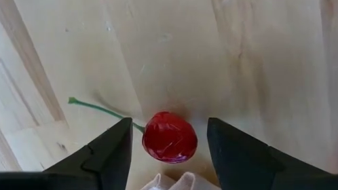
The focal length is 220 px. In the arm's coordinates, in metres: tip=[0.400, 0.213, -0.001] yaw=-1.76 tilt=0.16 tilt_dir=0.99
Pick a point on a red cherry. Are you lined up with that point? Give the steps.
Red cherry: at (170, 137)
Where the gripper would land: (174, 130)
Gap right in the image ≈ -0.002 m
Gap up in the image ≈ -0.001 m
Image right, in the arm's axes = (cos(yaw), sin(yaw)) = (cos(-1.76), sin(-1.76)) = (-0.188, -0.982)
Image up, in the arm's axes = (-sin(yaw), cos(yaw)) = (0.982, -0.188)
Move = gap right * image right + gap up * image up = -0.002 * (-0.188, -0.982) + (-0.001) * (0.982, -0.188) = (-0.001, 0.002) m
New position = tip + move = (0.400, 0.213) + (-0.001, 0.002) = (0.399, 0.215) m
Length of the move = sqrt((-0.001)^2 + 0.002^2) = 0.002 m
Lined up (within 0.02 m)? 0.002 < 0.02, so yes
